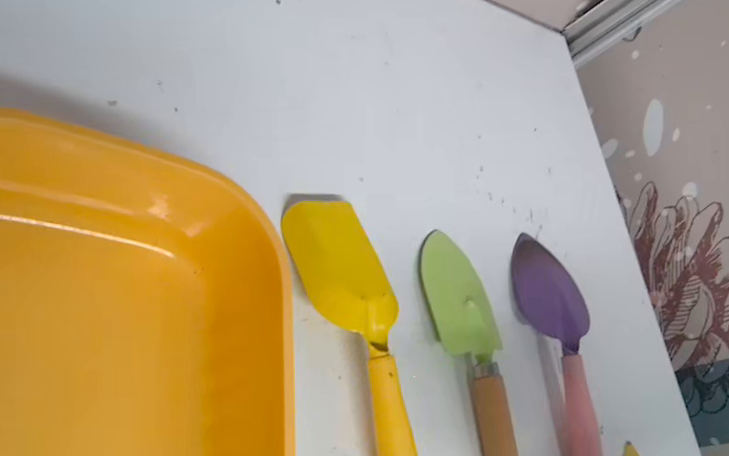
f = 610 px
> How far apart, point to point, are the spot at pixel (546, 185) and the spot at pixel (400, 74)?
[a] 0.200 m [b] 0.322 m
a
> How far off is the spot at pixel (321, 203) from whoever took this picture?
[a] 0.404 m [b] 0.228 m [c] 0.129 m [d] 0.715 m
a
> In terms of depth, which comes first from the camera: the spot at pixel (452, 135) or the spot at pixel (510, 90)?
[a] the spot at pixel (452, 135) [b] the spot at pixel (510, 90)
a
